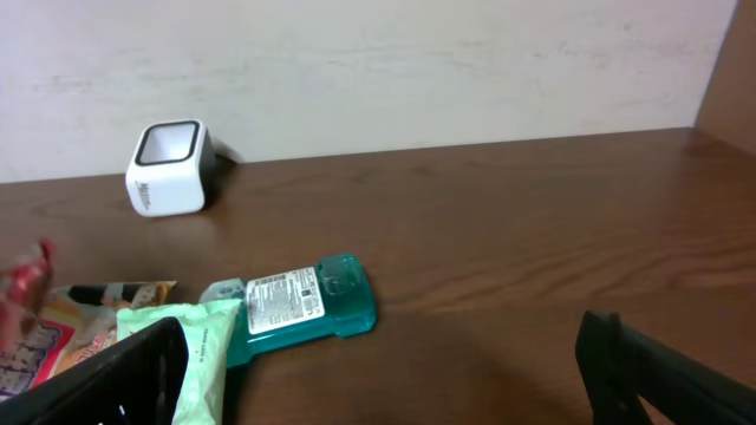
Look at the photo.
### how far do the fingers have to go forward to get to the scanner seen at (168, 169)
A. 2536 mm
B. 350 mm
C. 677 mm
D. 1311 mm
B

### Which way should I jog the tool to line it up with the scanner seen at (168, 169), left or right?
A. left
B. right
A

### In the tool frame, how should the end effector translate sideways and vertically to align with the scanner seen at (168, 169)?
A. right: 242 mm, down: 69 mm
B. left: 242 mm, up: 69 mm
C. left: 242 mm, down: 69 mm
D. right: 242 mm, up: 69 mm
C

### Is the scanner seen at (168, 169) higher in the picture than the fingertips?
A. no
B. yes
B

